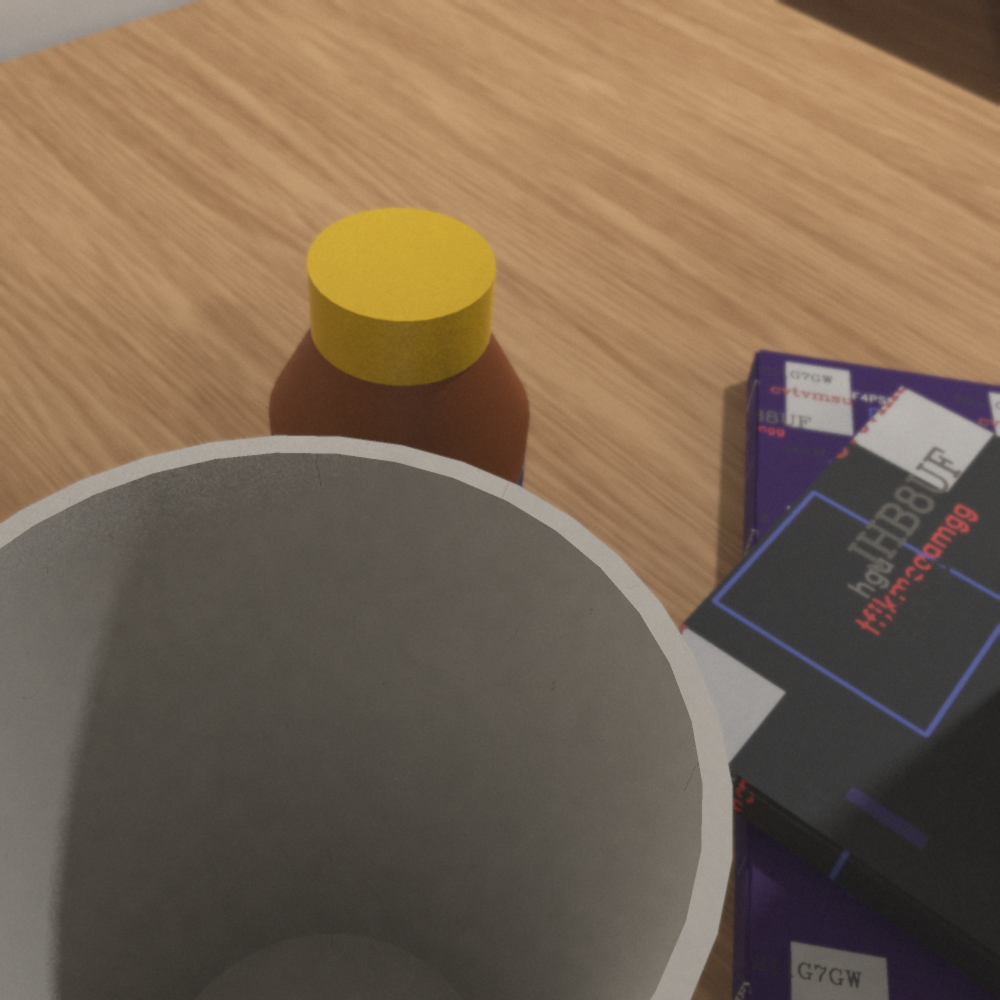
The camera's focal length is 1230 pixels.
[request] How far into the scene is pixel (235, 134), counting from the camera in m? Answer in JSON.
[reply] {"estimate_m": 0.404}
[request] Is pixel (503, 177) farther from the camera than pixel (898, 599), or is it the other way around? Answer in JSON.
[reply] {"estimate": "pixel (503, 177)"}
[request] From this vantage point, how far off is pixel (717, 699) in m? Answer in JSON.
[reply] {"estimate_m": 0.239}
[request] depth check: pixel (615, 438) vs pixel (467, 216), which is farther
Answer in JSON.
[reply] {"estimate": "pixel (467, 216)"}
